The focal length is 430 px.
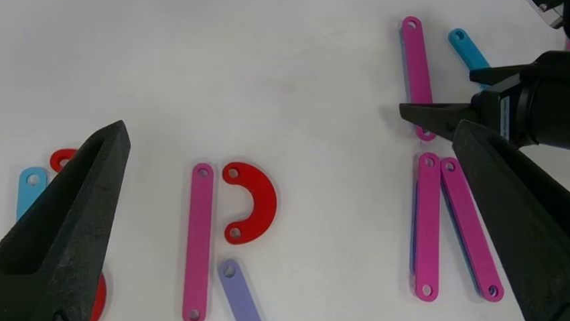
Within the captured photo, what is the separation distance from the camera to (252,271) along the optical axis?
352 millimetres

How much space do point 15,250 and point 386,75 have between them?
0.397 m

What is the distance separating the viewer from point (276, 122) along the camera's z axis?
39.4cm

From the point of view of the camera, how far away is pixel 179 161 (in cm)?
36.6

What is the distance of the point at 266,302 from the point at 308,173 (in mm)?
114

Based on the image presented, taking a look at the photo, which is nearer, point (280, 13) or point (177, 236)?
point (177, 236)

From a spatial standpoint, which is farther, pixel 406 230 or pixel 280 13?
pixel 280 13

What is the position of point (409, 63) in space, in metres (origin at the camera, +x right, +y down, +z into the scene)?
(0.123, -0.096, 0.432)

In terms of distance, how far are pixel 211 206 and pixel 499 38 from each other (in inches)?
14.07

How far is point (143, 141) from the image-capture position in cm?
36.4

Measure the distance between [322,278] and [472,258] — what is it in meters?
0.134

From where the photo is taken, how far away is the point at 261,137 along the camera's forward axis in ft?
1.270

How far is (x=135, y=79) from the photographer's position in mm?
379

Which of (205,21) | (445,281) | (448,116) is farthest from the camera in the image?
(205,21)

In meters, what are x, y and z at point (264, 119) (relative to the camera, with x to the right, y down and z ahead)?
(-0.019, -0.037, 0.393)

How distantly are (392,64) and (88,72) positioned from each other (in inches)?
11.39

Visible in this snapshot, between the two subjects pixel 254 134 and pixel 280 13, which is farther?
pixel 280 13

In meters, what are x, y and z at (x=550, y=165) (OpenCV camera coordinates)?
(0.261, 0.005, 0.438)

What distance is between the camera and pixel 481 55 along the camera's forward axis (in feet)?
1.493

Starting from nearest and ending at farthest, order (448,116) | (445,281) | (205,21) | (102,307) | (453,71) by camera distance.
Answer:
(102,307) < (448,116) < (445,281) < (205,21) < (453,71)

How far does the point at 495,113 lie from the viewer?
32.6 cm

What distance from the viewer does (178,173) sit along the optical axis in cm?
36.3

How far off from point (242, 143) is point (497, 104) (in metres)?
0.204
